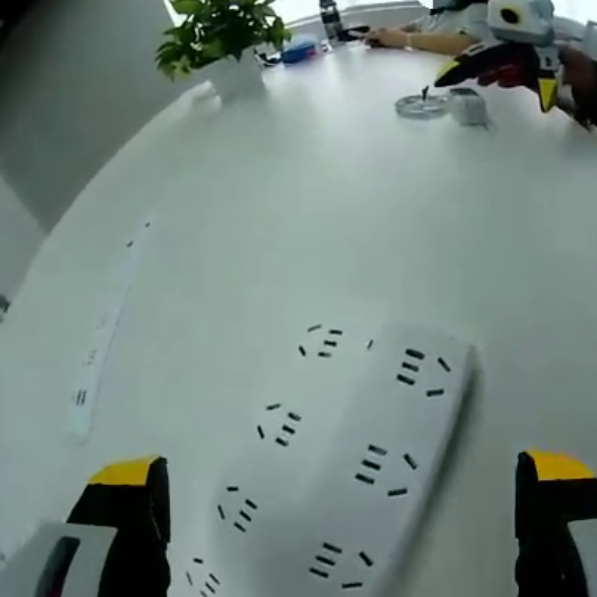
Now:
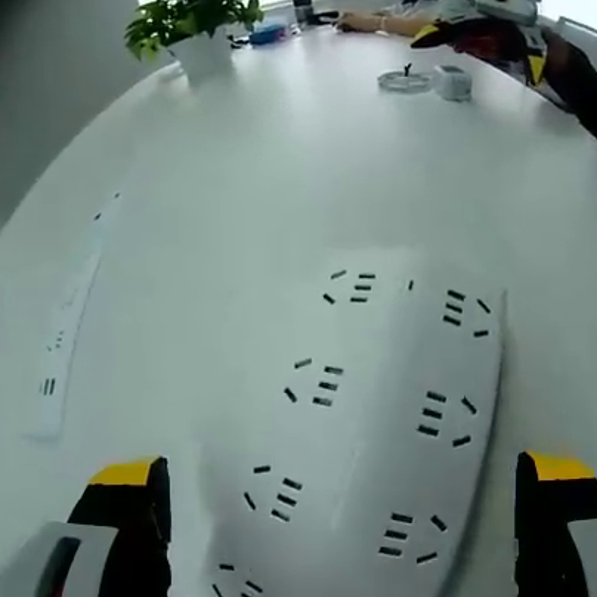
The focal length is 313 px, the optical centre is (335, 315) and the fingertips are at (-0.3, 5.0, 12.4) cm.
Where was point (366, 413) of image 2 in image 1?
[312, 457]
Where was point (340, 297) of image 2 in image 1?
[311, 350]
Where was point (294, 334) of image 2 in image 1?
[272, 380]
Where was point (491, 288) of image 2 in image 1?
[456, 347]
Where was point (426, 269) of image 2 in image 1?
[390, 328]
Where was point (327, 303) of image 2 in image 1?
[300, 355]
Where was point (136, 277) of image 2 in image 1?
[160, 308]
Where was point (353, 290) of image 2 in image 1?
[323, 344]
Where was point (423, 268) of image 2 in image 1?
[387, 326]
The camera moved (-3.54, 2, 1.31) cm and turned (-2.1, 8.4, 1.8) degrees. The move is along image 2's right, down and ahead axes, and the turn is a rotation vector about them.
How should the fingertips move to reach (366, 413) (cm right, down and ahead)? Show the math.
Same point in image 1: (312, 457)
Lens distortion: small
With the camera's turn undone = (312, 457) rotated by (2.1, -8.4, -1.8) degrees = (270, 448)
Disparity in x = 270 - 366 = -96 px
Pixels from centre = 270 - 335 = -65 px
Depth = (focal length · move right - pixels from centre · move ahead) / disparity = (313 · (-3.54) - (-65) · 1.31) / (-96) = (-1108.02 - (-85.15)) / (-96) = -1022.87 / (-96) = 10.7 cm
Right of the camera = (x - centre x) · depth / focal length = (366 - 335) · 10.7 / 313 = 1.1 cm
Down from the camera = (y - centre y) · depth / focal length = (413 - 315) · 10.7 / 313 = 3.4 cm
Offset = (right, down, depth) - fingertips = (1.1, 3.4, 10.7) - (-0.3, 5.0, 12.4) = (1.4, -1.6, -1.7) cm
Between the fingers? maybe
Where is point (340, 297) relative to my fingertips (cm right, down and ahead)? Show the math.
Same point in image 1: (311, 350)
Lens distortion: small
With the camera's turn undone = (311, 350) rotated by (2.1, -8.4, -1.8) degrees = (265, 341)
Disparity in x = 265 - 340 = -75 px
Pixels from centre = 265 - 335 = -70 px
Depth = (focal length · move right - pixels from centre · move ahead) / disparity = (313 · (-3.54) - (-70) · 1.31) / (-75) = (-1108.02 - (-91.7)) / (-75) = -1016.32 / (-75) = 13.6 cm
Right of the camera = (x - centre x) · depth / focal length = (340 - 335) · 13.6 / 313 = 0.2 cm
Down from the camera = (y - centre y) · depth / focal length = (297 - 315) · 13.6 / 313 = -0.8 cm
Offset = (right, down, depth) - fingertips = (0.2, -0.8, 13.6) - (-0.3, 5.0, 12.4) = (0.5, -5.8, 1.2) cm
Between the fingers? no
